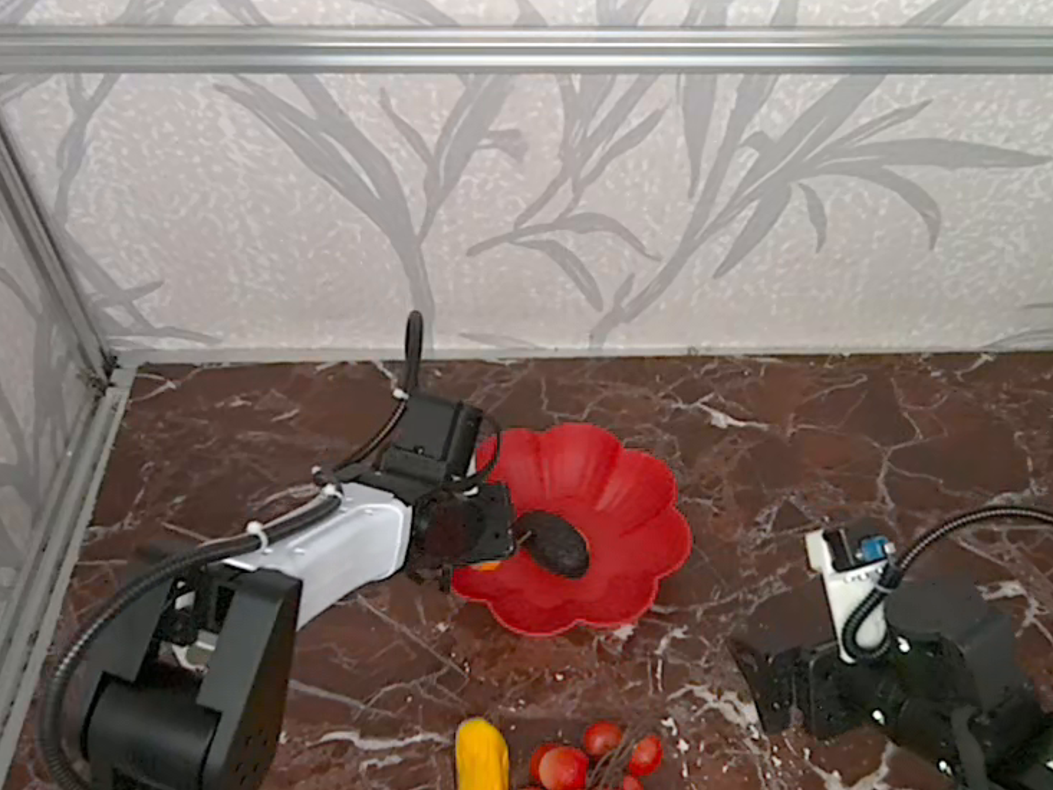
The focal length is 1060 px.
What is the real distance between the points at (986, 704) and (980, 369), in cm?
72.6
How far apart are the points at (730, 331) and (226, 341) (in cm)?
60.2
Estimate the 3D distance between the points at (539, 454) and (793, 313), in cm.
37.0
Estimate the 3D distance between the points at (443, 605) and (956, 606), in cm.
53.7
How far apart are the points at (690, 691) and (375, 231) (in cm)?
58.5
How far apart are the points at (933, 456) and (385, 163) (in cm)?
66.7
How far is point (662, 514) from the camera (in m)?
1.056
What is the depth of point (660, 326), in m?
1.254
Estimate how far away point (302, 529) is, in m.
0.637
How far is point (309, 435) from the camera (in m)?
1.170
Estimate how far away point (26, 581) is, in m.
1.101
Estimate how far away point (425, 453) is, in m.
0.822
